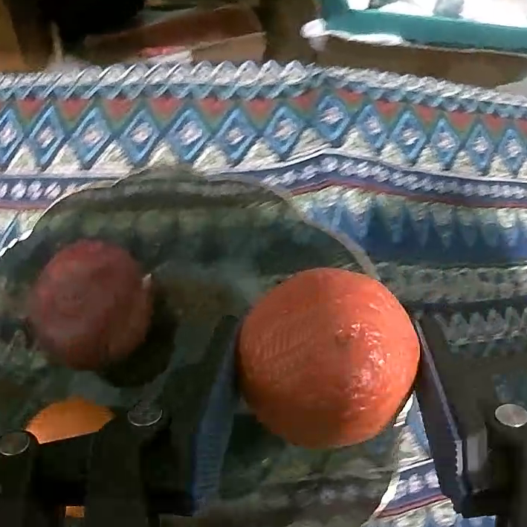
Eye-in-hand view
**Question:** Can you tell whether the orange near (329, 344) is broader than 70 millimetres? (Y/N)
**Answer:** N

